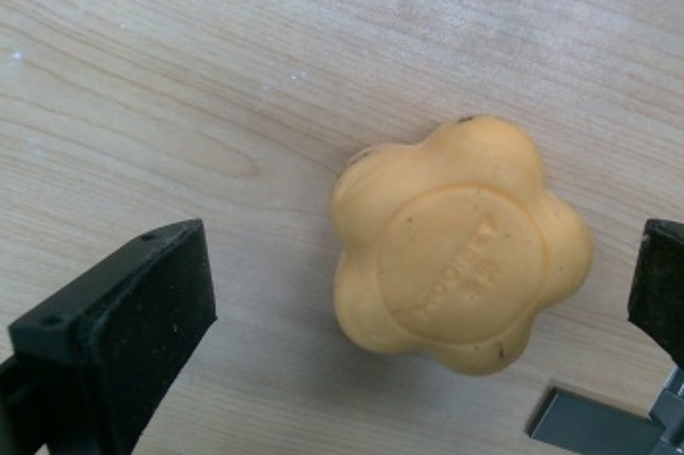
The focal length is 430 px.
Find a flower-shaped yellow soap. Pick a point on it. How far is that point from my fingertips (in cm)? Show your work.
Where the fingertips would meet: at (430, 244), depth ≈ 11.2 cm
Flower-shaped yellow soap: at (469, 244), depth ≈ 9.3 cm
Forward = object depth - fingertip depth = 9.3 - 11.2 = -1.9 cm
Right of the fingertips ≈ 0.7 cm
Down from the fingertips ≈ -0.1 cm
Distance = √(forward² + right² + down²) = √((-1.9)² + 0.7² + (-0.1)²) = 2.0 cm
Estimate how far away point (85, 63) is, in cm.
11.3
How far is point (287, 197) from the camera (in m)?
0.124
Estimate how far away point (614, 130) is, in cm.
12.2
